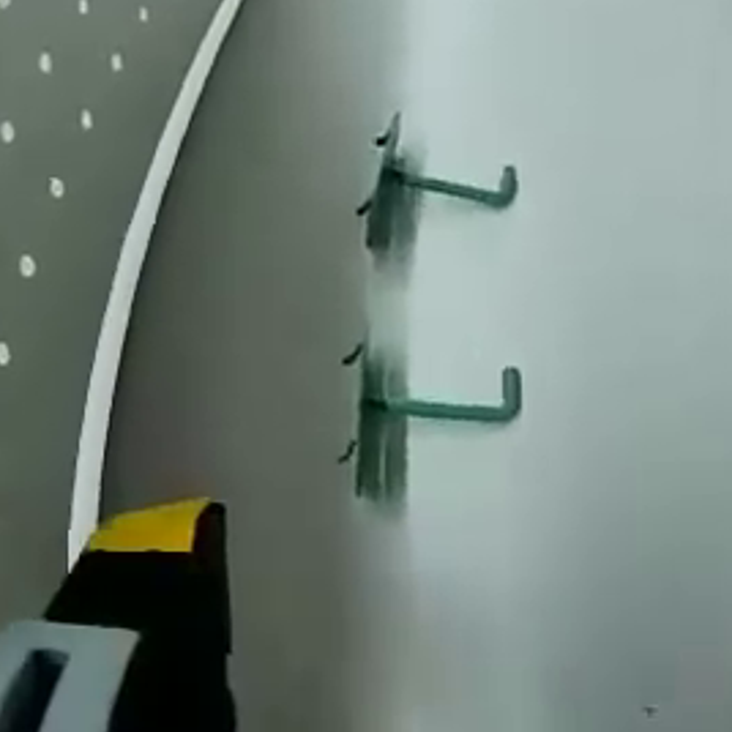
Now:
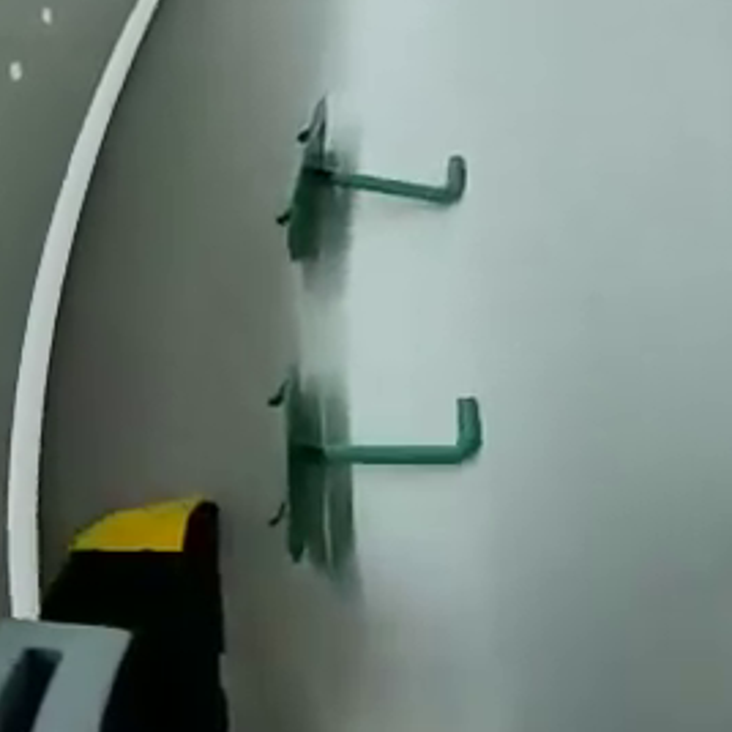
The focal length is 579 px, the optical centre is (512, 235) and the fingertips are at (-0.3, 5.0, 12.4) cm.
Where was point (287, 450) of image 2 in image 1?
[359, 398]
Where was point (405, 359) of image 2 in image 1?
[460, 334]
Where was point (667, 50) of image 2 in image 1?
[696, 83]
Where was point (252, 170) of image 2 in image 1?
[329, 170]
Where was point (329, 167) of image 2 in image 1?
[400, 170]
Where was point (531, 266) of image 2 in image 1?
[570, 262]
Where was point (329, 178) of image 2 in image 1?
[400, 179]
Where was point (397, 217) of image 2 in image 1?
[457, 215]
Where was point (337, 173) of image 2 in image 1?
[407, 175]
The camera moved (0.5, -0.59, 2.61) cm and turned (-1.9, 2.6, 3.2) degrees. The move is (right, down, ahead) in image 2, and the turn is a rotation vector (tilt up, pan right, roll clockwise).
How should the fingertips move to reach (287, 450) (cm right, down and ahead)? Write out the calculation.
Same point in image 1: (359, 398)
Lens distortion: too large to triangulate
Depth by eye ≈ 10.9 cm
Right of the camera ≈ -4.7 cm
Down from the camera ≈ 4.5 cm
Offset = (right, down, depth) - fingertips = (-4.7, 4.5, 10.9) - (-0.3, 5.0, 12.4) = (-4.4, -0.5, -1.5) cm
Would closing now pinch that exact spot? maybe
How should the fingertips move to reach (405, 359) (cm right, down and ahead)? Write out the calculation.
Same point in image 1: (460, 334)
Lens distortion: small
With the camera's turn undone = (460, 334) rotated by (1.9, -2.6, -3.2) degrees = (439, 318)
Parallax in y = 318 - 359 = -41 px
Pixels from centre = 318 - 235 = 83 px
Depth = (focal length × move down - pixels from centre × move ahead) / parallax = (579 × (-0.59) - 83 × 2.61) / (-41) = (-341.61 - 216.63) / (-41) = -558.24 / (-41) = 13.6 cm
Right of the camera = (x - centre x) × depth / focal length = (405 - 512) × 13.6 / 579 = -2.5 cm
Down from the camera = (y - centre y) × depth / focal length = (359 - 235) × 13.6 / 579 = 2.9 cm
Offset = (right, down, depth) - fingertips = (-2.5, 2.9, 13.6) - (-0.3, 5.0, 12.4) = (-2.2, -2.1, 1.2) cm
Would closing now pinch that exact spot? no
